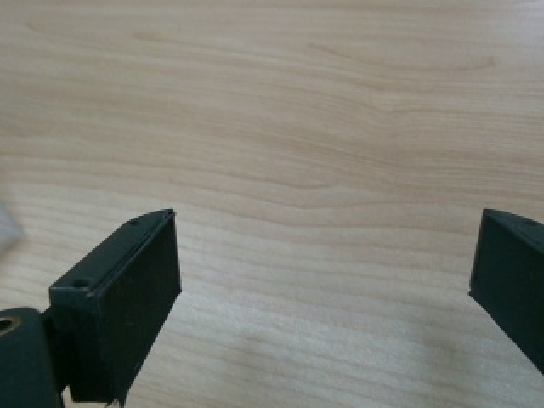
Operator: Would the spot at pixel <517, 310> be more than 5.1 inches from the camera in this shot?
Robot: no
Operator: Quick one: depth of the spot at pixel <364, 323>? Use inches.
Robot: It's roughly 4.9 inches from the lens.
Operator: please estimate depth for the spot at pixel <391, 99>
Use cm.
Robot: It's 17.7 centimetres away.
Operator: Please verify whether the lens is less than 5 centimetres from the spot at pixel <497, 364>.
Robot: no
